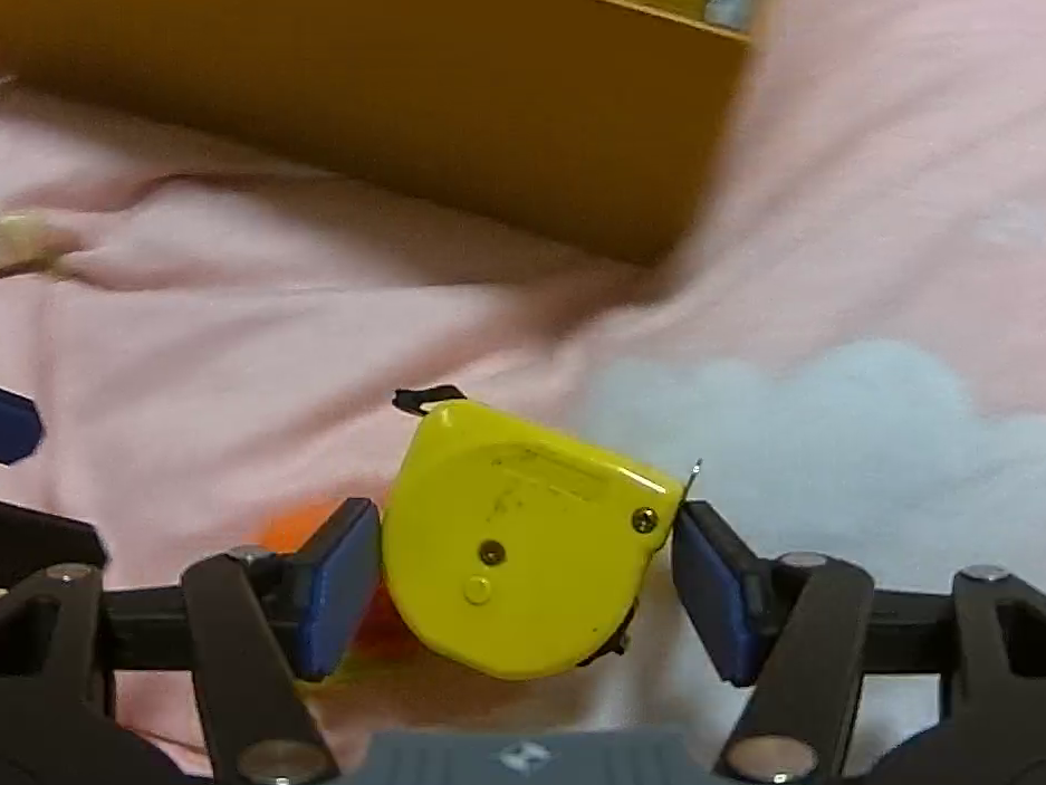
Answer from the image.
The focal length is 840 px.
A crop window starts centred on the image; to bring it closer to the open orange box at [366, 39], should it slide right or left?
left

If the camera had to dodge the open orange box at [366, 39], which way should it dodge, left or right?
right

